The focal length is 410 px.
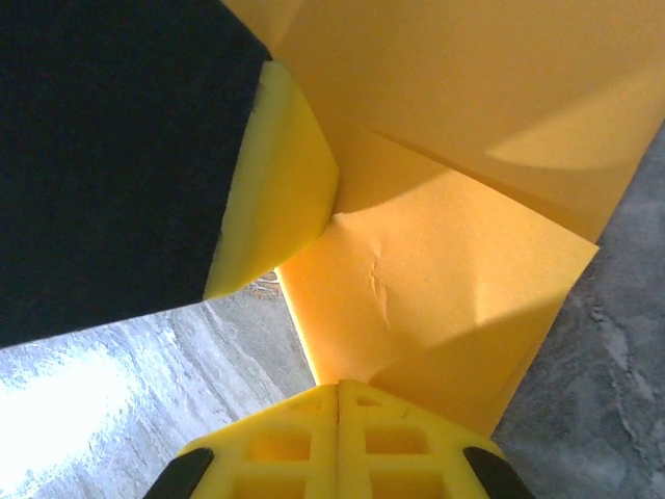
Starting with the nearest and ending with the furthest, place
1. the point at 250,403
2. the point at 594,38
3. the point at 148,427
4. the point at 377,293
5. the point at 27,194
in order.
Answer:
the point at 27,194 < the point at 594,38 < the point at 377,293 < the point at 250,403 < the point at 148,427

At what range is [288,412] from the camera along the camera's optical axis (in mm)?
76

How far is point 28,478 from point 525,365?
0.744 feet

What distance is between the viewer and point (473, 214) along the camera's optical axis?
0.077 metres

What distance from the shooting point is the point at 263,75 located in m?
0.054

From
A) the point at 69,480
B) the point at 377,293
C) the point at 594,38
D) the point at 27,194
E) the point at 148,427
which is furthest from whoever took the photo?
the point at 69,480

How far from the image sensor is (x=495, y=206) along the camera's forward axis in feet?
0.247

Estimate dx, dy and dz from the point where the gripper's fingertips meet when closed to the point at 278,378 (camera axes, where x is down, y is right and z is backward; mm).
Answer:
(-1, -16, -14)

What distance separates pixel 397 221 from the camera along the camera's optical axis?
0.084 meters

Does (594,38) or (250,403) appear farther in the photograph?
(250,403)

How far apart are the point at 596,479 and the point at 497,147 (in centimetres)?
6.5

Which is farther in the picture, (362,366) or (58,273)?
(362,366)

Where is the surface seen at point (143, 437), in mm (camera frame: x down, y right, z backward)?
(65, -66, -141)

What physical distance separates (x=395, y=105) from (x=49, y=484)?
21.6 cm

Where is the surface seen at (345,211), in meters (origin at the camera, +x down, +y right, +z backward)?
(-0.008, 0.003, -0.089)

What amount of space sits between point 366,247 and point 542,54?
0.048m

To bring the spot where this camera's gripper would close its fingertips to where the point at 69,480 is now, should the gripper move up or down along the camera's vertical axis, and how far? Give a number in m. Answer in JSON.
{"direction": "down", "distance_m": 0.063}

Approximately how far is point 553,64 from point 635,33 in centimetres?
1.1

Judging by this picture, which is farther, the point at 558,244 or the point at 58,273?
the point at 558,244

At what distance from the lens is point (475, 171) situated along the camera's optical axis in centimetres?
7.7

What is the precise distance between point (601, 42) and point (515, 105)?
0.049 ft

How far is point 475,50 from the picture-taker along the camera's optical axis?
0.074 meters

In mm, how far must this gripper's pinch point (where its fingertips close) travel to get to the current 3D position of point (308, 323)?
20

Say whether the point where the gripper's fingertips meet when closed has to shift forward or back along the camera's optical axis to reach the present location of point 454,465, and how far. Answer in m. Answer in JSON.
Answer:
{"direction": "back", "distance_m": 0.035}

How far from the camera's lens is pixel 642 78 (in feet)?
0.209

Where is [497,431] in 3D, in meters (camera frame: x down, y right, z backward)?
(0.038, 0.034, -0.083)

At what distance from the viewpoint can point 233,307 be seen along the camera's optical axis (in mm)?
111
